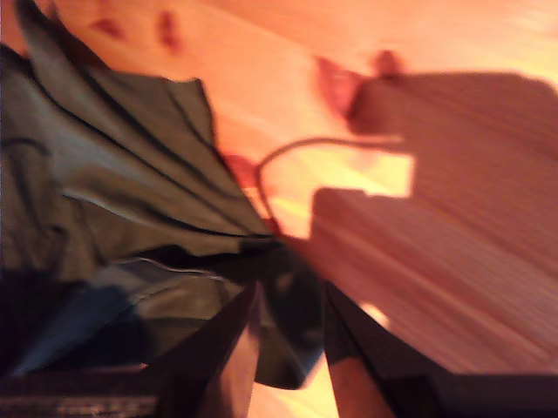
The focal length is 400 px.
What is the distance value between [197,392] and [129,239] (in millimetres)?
238

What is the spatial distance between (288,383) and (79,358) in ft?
0.511

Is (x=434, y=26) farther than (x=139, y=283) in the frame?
No

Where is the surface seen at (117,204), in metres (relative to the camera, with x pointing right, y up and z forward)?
(-0.120, 0.003, 0.285)

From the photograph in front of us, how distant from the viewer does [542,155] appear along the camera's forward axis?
17.8 cm

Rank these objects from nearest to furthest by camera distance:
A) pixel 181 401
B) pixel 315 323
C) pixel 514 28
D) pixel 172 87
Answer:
pixel 181 401 < pixel 514 28 < pixel 315 323 < pixel 172 87

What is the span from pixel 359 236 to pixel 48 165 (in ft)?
0.831

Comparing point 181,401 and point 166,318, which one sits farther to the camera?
point 166,318

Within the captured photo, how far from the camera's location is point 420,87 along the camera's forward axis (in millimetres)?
199

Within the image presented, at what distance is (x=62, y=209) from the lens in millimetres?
314

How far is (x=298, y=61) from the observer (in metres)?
0.227

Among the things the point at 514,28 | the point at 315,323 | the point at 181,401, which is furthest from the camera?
the point at 315,323

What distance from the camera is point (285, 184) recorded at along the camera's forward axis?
0.768 feet

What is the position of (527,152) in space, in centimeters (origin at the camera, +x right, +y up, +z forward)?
(11.0, 2.5, 18.0)

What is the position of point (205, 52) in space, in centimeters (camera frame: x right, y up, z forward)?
(-5.0, 10.0, 25.4)

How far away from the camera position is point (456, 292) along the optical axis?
0.641 ft

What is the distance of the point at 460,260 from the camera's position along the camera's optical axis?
19.4 cm

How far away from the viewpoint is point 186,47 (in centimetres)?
26.0

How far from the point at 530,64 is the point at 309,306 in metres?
0.161

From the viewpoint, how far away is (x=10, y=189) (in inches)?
13.05

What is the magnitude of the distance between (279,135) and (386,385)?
0.592 ft

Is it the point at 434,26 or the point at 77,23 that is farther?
the point at 77,23

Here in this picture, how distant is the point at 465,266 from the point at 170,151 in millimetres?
192
